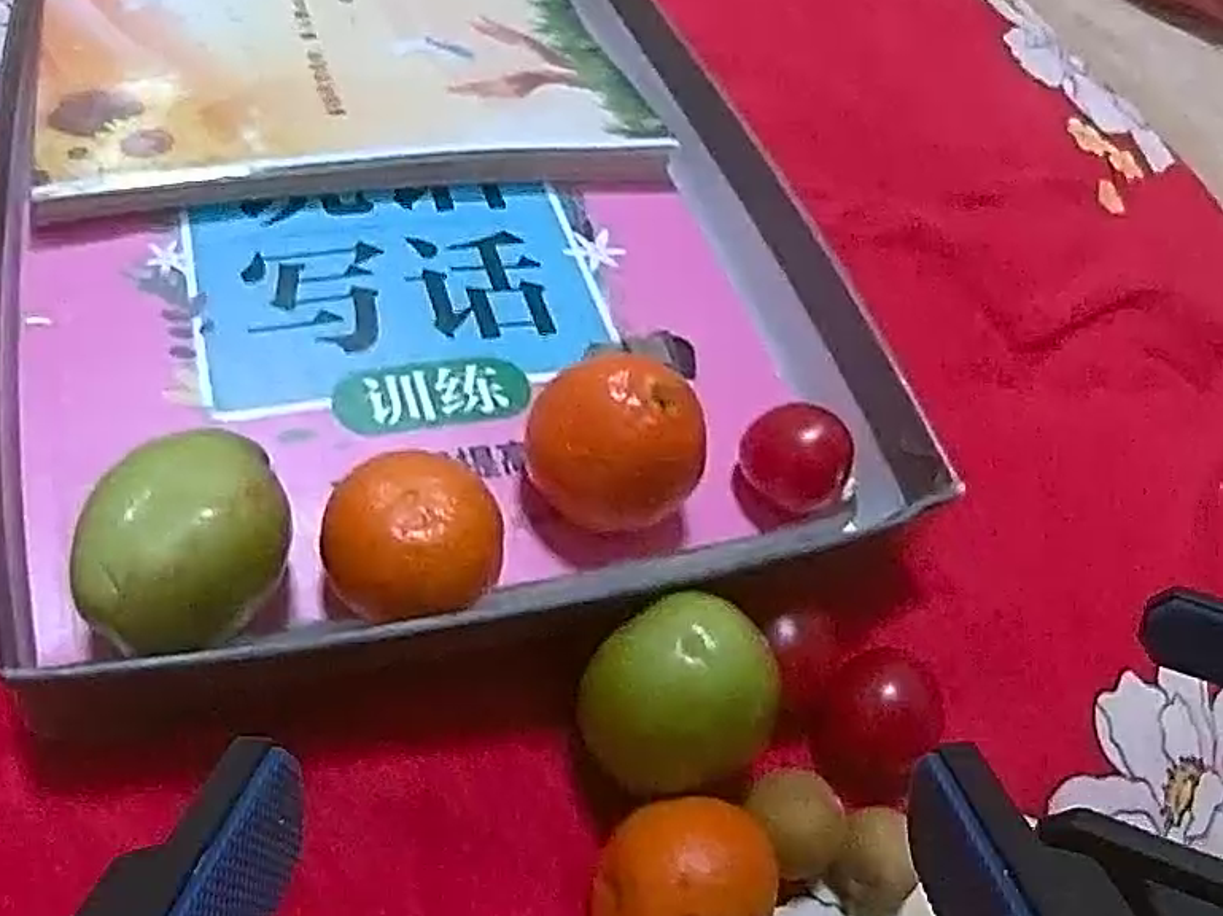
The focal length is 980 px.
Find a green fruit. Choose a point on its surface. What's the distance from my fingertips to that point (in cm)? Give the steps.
Where the fingertips would meet: at (613, 751), depth: about 13.1 cm
Green fruit: at (675, 710), depth: about 19.0 cm
Ahead = object depth - fingertip depth = 19.0 - 13.1 = 5.9 cm
Right of the fingertips: about 1.2 cm
Down from the fingertips: about 0.7 cm
Distance = sqrt(ahead^2 + right^2 + down^2) = sqrt(5.9^2 + 1.2^2 + 0.7^2) = 6.1 cm
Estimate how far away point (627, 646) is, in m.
0.193
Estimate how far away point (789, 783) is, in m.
0.214
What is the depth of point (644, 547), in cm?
24.2
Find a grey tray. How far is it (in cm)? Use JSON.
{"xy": [789, 279], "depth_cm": 29.6}
